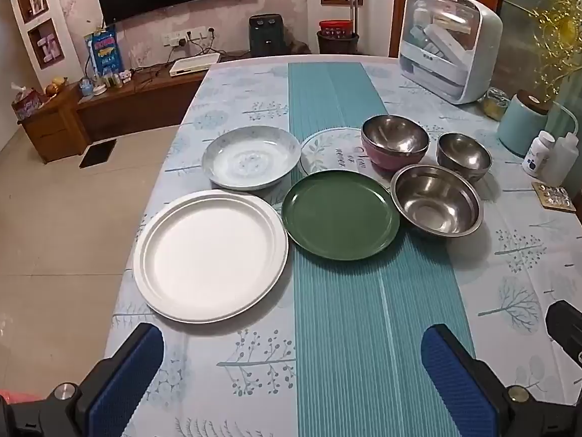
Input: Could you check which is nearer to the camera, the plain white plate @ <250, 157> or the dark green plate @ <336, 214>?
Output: The dark green plate.
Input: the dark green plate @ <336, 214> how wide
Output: 18 centimetres.
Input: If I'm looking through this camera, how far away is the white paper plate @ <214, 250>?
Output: 44 centimetres.
